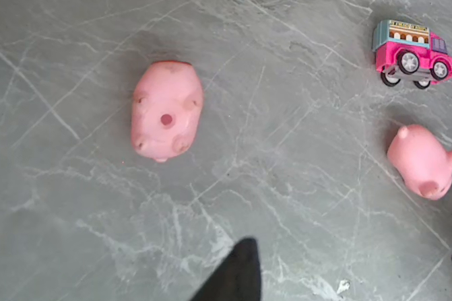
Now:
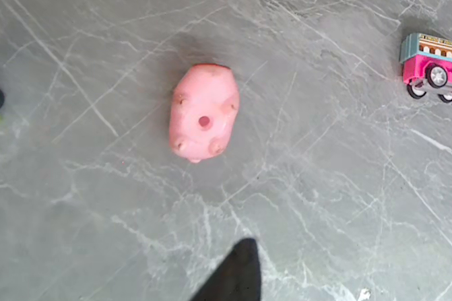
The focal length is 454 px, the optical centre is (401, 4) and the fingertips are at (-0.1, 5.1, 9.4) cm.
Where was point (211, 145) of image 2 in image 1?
[175, 143]
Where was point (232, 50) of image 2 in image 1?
[195, 46]
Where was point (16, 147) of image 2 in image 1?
out of view
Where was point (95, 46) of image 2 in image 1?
[52, 48]
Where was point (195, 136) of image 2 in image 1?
[156, 135]
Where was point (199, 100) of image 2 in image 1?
[159, 97]
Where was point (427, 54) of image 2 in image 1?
[398, 40]
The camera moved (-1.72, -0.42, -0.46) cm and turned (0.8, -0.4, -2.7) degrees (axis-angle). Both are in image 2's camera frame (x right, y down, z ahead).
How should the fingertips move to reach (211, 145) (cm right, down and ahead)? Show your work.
Same point in image 1: (175, 143)
Lens distortion: small
With the camera's turn undone = (175, 143) rotated by (-0.8, 0.4, 2.7) degrees = (172, 139)
Disparity in x = 172 - 211 = -39 px
Pixels from centre = 172 - 401 = -229 px
Depth = (focal length · move right - pixels from centre · move ahead) / disparity = (454 · (-1.72) - (-229) · (-0.46)) / (-39) = (-780.88 - 105.34) / (-39) = -886.22 / (-39) = 22.7 cm
Right of the camera ≈ -9.5 cm
Down from the camera ≈ 6.6 cm
Offset = (right, down, depth) - fingertips = (-9.5, 6.6, 22.7) - (-0.1, 5.1, 9.4) = (-9.4, 1.5, 13.3) cm
Would closing now pinch that exact spot? no
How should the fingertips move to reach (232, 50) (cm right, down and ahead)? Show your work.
Same point in image 1: (195, 46)
Lens distortion: small
With the camera's turn undone = (195, 46) rotated by (-0.8, 0.4, 2.7) degrees = (197, 43)
Disparity in x = 197 - 232 = -35 px
Pixels from centre = 197 - 401 = -204 px
Depth = (focal length · move right - pixels from centre · move ahead) / disparity = (454 · (-1.72) - (-204) · (-0.46)) / (-35) = (-780.88 - 93.84) / (-35) = -874.72 / (-35) = 25.0 cm
Right of the camera = (x - centre x) · depth / focal length = (232 - 401) · 25.0 / 454 = -9.3 cm
Down from the camera = (y - centre y) · depth / focal length = (50 - 4) · 25.0 / 454 = 2.5 cm
Offset = (right, down, depth) - fingertips = (-9.3, 2.5, 25.0) - (-0.1, 5.1, 9.4) = (-9.2, -2.6, 15.6) cm
Would closing now pinch that exact spot? no
